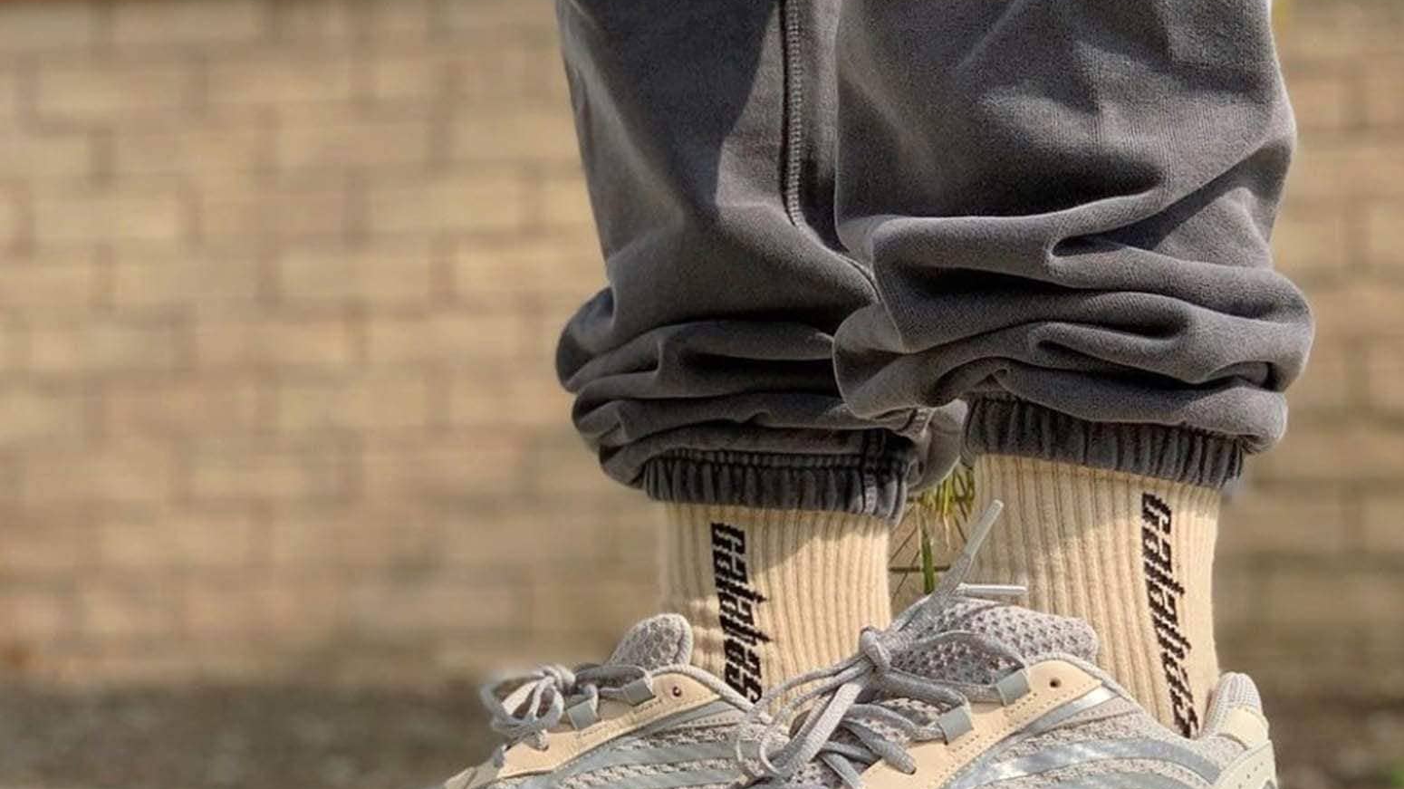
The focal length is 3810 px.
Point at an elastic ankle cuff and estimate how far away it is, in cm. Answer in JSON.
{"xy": [790, 478], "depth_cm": 161.0}
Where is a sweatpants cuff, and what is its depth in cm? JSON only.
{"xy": [1101, 444], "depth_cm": 141.4}
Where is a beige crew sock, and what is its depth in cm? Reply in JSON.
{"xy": [1114, 569], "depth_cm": 143.7}
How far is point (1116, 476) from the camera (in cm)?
142.4
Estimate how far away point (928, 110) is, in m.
1.406
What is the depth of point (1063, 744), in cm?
140.3
